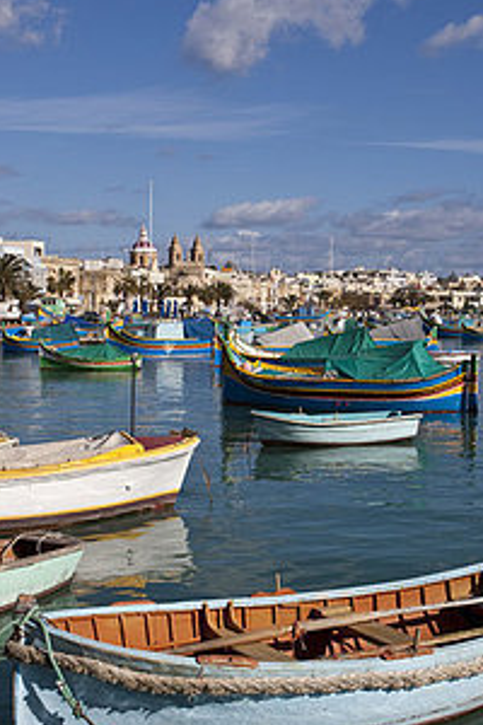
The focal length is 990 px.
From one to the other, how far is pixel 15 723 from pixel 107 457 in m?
12.3

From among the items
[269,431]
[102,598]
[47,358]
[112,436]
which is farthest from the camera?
[47,358]

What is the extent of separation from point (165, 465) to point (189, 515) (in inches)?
59.3

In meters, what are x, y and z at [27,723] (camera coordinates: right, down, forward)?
(-2.12, 3.60, 9.97)

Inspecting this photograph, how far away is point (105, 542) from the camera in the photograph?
20.7 m

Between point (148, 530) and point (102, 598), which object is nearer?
point (102, 598)

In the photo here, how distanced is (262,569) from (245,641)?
7.14 meters

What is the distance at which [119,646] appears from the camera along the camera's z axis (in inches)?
399

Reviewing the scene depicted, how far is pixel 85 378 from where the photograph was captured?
68.7m

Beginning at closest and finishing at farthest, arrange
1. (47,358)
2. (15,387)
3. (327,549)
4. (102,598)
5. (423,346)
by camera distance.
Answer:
(102,598) → (327,549) → (423,346) → (15,387) → (47,358)

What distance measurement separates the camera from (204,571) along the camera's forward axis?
715 inches

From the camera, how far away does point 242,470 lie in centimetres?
3066

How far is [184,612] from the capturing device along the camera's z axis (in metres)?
11.6

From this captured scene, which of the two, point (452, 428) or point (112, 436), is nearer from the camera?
point (112, 436)

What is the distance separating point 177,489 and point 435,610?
38.3ft

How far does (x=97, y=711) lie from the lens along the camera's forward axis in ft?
32.6

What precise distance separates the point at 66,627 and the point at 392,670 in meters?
3.51

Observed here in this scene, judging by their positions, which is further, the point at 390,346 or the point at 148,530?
the point at 390,346

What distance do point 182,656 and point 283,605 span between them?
7.73 feet

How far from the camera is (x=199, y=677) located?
9634 mm

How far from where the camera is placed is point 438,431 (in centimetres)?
3925

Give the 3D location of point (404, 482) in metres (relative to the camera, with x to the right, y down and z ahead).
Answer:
(4.61, 3.40, 27.85)

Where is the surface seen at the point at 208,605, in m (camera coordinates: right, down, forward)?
(-0.38, 2.89, 11.79)
